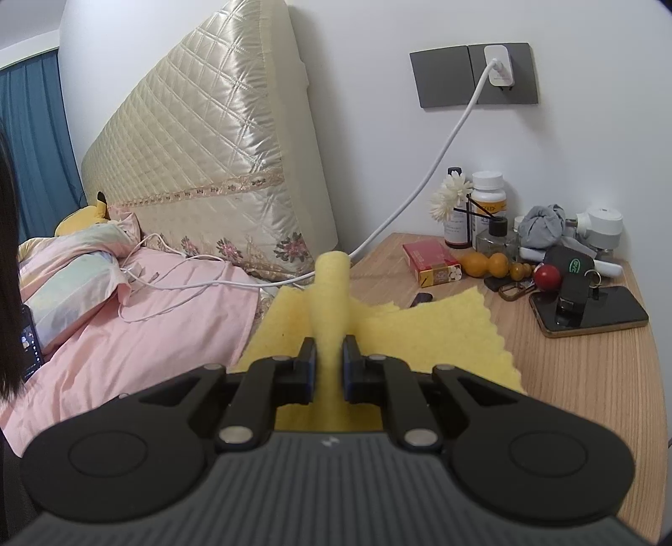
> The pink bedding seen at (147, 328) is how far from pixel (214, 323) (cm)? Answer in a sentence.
As the crow flies, pixel (214, 323) to the pink bedding seen at (147, 328) is 11.7 centimeters.
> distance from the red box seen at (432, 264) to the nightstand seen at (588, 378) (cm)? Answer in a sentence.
The red box seen at (432, 264) and the nightstand seen at (588, 378) are 21.9 centimeters apart.
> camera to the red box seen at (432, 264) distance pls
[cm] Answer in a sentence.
The camera sees the red box seen at (432, 264) at a depth of 35.5 centimeters.
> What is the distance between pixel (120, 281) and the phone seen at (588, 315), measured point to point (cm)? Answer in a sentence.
Measured point to point, pixel (120, 281) and the phone seen at (588, 315) are 69.1 centimeters apart.
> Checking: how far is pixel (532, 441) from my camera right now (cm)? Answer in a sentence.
The scene depth at pixel (532, 441) is 4.8 centimeters.
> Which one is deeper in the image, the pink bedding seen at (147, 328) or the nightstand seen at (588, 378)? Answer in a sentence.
For the nightstand seen at (588, 378) versus the pink bedding seen at (147, 328), the deeper object is the pink bedding.
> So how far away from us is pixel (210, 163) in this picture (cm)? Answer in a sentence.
Pixel (210, 163) sits 50.0 centimeters from the camera.
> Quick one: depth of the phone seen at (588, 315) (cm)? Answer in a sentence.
As far as I can tell, the phone seen at (588, 315) is 22.6 centimeters from the camera.
